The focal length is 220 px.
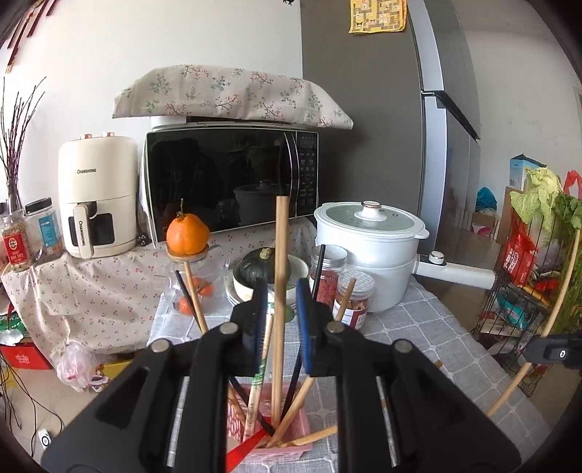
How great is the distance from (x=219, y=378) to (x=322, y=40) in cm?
101.3

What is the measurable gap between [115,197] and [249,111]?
365 millimetres

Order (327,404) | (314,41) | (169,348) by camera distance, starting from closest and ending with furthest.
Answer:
(169,348), (327,404), (314,41)

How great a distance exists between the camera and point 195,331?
13.76 inches

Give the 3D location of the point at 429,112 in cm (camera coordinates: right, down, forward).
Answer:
(39.0, -30.5, 43.6)

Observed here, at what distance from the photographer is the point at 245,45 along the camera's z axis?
0.670 m

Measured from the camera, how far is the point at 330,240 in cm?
38.6

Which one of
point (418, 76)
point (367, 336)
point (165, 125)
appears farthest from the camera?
point (418, 76)

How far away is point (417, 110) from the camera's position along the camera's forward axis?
46.2 cm

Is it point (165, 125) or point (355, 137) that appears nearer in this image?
point (165, 125)

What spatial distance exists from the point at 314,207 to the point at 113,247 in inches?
21.54

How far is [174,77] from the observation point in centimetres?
33.1

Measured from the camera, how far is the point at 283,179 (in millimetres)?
564

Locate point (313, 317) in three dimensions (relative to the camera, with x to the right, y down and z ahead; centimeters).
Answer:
(1.3, 3.5, 8.3)

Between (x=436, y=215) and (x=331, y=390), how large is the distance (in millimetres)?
494

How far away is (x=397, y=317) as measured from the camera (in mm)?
377

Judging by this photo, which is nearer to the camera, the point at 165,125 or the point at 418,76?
the point at 165,125

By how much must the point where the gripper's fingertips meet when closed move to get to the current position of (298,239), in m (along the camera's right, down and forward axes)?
(0.053, -0.002, 0.556)

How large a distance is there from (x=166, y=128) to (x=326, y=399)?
544mm

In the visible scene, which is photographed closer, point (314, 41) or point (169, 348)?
point (169, 348)

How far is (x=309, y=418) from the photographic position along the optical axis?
0.203 metres

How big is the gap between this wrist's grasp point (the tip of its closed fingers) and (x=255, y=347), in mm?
60

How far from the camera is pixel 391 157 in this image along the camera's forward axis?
0.577m

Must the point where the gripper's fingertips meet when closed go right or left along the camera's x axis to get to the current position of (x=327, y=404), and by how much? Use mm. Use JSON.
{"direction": "right", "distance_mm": 61}

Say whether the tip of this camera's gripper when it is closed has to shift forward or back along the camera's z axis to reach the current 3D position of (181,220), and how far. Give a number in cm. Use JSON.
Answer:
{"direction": "forward", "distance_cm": 22.2}

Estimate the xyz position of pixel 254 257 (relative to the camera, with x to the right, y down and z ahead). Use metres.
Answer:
(-0.050, 0.053, 0.416)

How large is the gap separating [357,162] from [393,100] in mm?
245
